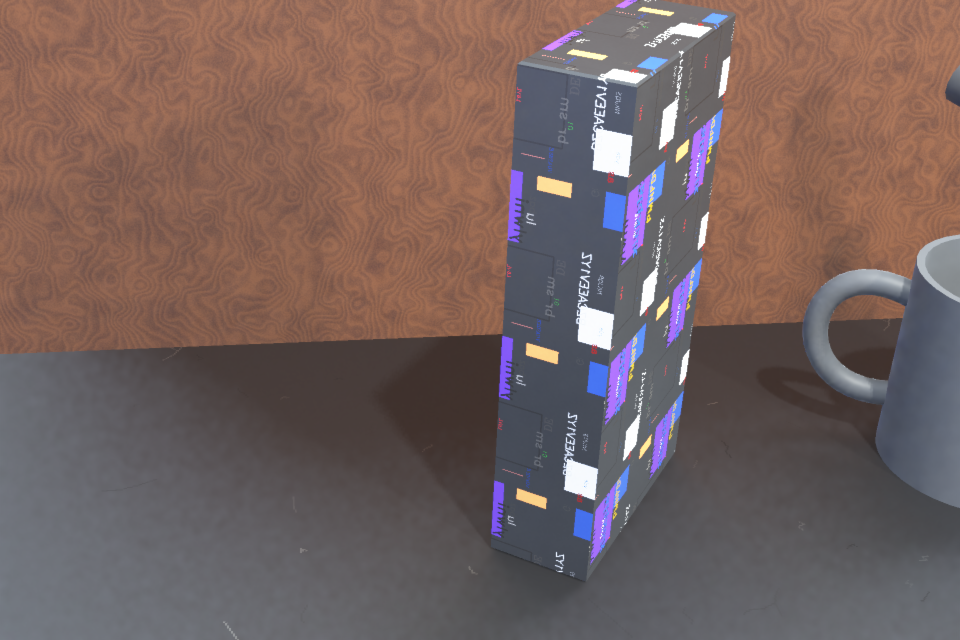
Quick check: how far is the box at 603,271 from the mug at 917,367? A rough figure will do. The distance is about 162 mm.
From the camera's point of view, is the box at 603,271 more than 800 mm away? Return a boolean. False
distance camera the point at 959,406
A rough figure will do. 456 mm, roughly.
Which one's nearer, the mug at 917,367 or the point at 203,629? The closer one is the point at 203,629.
